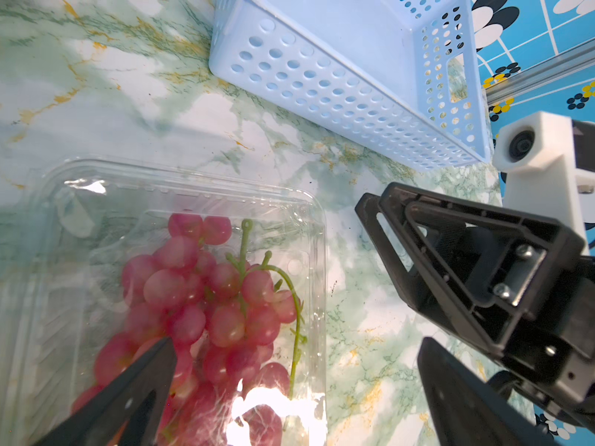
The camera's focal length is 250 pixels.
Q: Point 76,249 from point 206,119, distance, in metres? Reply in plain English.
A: Going straight from point 76,249 to point 206,119 covers 0.114 metres.
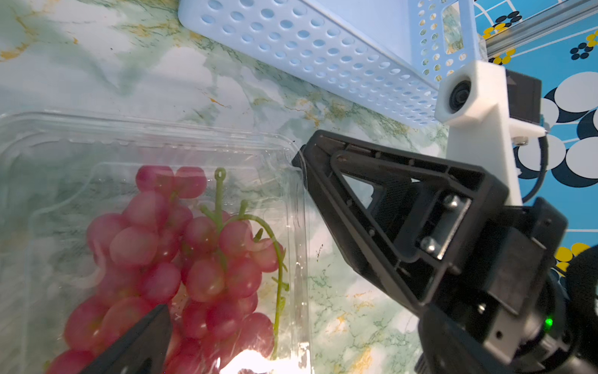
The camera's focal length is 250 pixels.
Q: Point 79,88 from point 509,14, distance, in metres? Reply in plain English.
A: Going straight from point 79,88 to point 509,14 covers 0.814 metres.
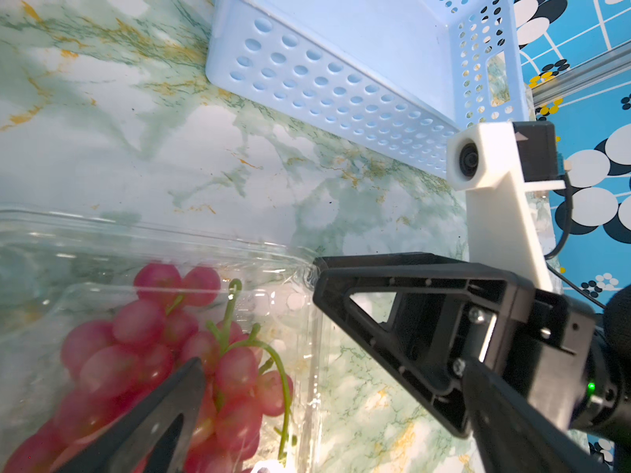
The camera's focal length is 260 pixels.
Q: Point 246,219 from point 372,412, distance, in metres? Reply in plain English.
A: Going straight from point 246,219 to point 372,412 covers 0.181 metres.
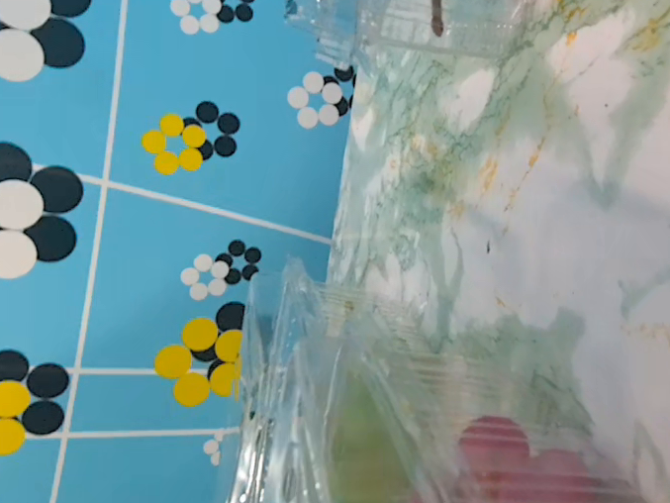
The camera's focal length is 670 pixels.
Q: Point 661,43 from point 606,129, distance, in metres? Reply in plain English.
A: Going straight from point 661,43 to point 606,129 covers 0.028 metres.
